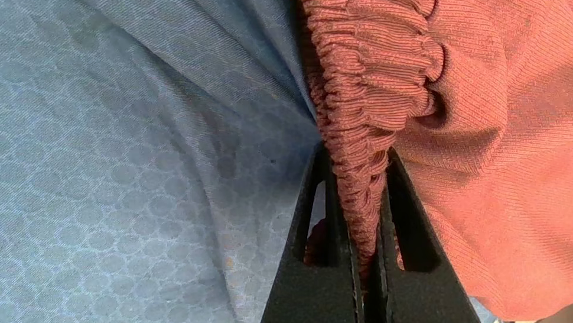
Q: What distance is the surface at (257, 99) from the camera at?
A: Approx. 0.122 meters.
Q: Estimate how far from the lens the surface at (101, 202) is.
A: Approx. 0.117 meters.
Q: Depth to the surface at (138, 99), please.
A: Approx. 0.116 meters.
Q: Measure the straight-line distance from the surface at (0, 74) to the surface at (231, 152).
A: Approx. 0.063 meters.
Q: What is the depth value of the surface at (32, 293)?
A: Approx. 0.120 meters.
Q: I want to know how far the surface at (231, 152) is from the camera.
A: Approx. 0.127 meters.
